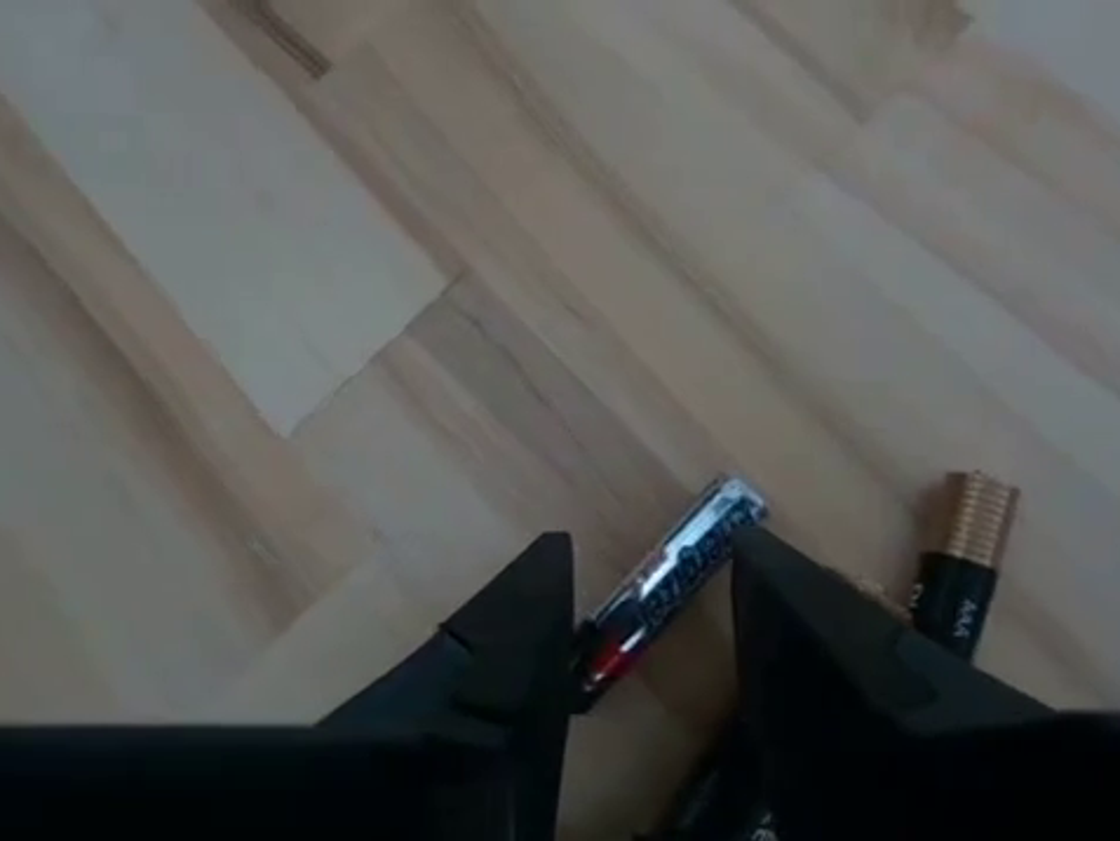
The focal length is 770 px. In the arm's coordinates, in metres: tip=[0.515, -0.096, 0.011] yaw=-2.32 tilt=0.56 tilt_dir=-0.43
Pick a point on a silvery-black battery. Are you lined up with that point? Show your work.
Silvery-black battery: pixel (675, 572)
Where the gripper would land: (645, 557)
Error right in the picture ≈ 0.004 m
Error up in the picture ≈ -0.002 m
Picture right, in the arm's axes = (cos(yaw), sin(yaw)) = (cos(-2.32), sin(-2.32)) = (-0.681, -0.732)
Picture up, in the arm's axes = (-sin(yaw), cos(yaw)) = (0.732, -0.681)
Move = error right × picture right + error up × picture up = 0.004 × (-0.681, -0.732) + (-0.002) × (0.732, -0.681) = (-0.004, -0.002) m
Target = tip + move = (0.515, -0.096) + (-0.004, -0.002) = (0.511, -0.098) m
Length of the move = √((-0.004)² + (-0.002)²) = 0.004 m
Lined up (within 0.02 m)? 0.004 < 0.02, so yes
